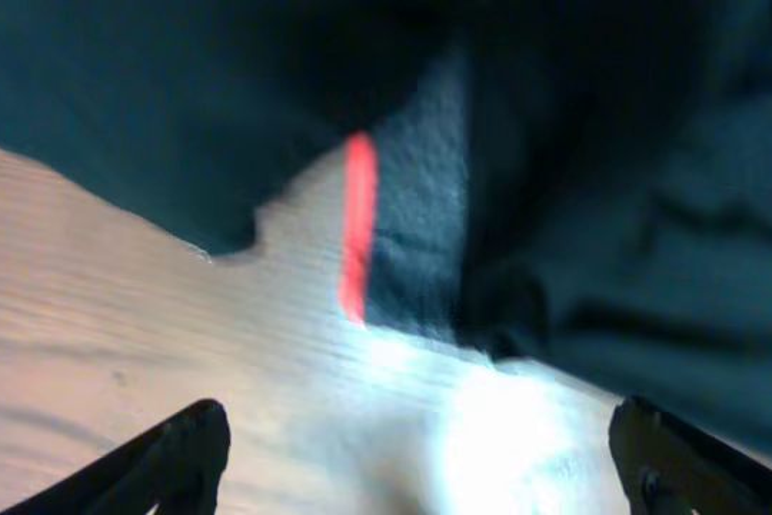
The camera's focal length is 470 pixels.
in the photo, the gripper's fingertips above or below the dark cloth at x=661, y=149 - below
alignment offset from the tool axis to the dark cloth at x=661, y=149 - 0.085 m to the right / 0.035 m up
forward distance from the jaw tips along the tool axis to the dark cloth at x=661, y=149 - 0.092 m
